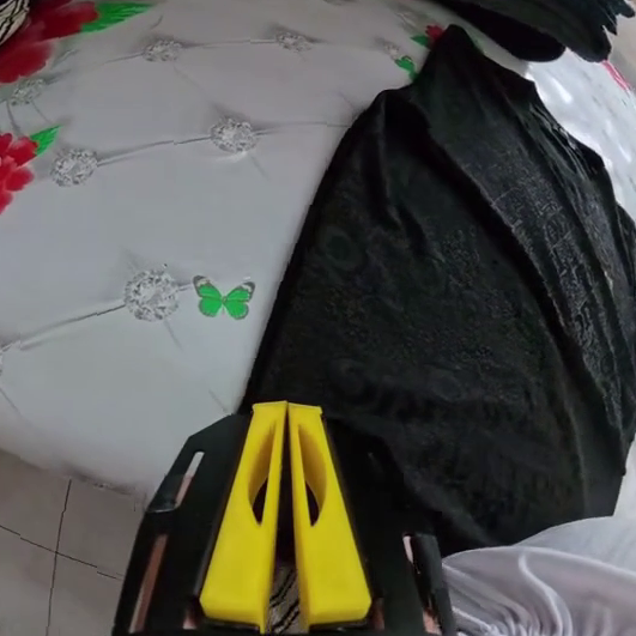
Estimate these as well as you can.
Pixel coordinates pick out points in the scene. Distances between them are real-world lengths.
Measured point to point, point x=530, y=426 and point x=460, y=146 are 24.4 cm apart.
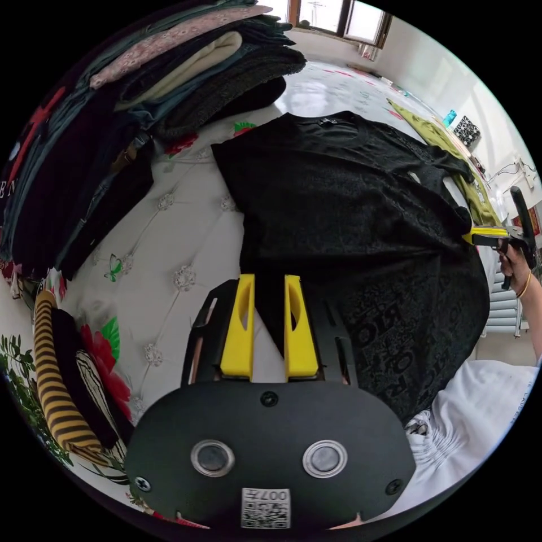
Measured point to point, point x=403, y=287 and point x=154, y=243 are 32.3 cm apart.
